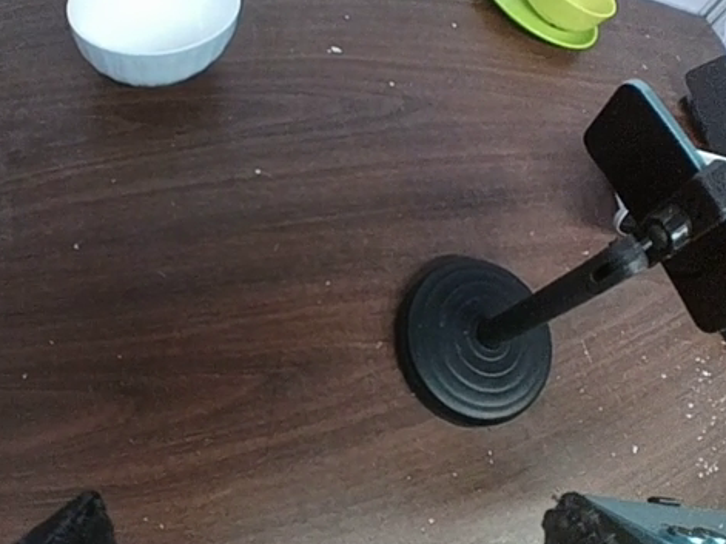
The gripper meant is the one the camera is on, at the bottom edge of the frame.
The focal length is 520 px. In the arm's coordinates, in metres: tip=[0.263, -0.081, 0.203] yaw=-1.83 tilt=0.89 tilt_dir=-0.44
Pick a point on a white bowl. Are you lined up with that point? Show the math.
White bowl: pixel (151, 14)
Going straight down, the gripper lands at: (256, 503)
Offset right in the image ≈ -0.104 m
Offset up in the image ≈ 0.320 m
Image right, in the arm's axes = (cos(yaw), sin(yaw)) = (cos(-1.83), sin(-1.83)) = (-0.256, -0.967)
Image up, in the arm's axes = (-sin(yaw), cos(yaw)) = (0.967, -0.256)
Move = offset right × image right + offset up × image up = -0.104 × (-0.256, -0.967) + 0.320 × (0.967, -0.256) = (0.336, 0.019) m
Target = tip + move = (0.263, -0.081) + (0.336, 0.019) = (0.599, -0.062) m
Distance to move = √(0.336² + 0.019²) = 0.337 m
Lined up (within 0.02 m)? 0.337 ≥ 0.02, so no
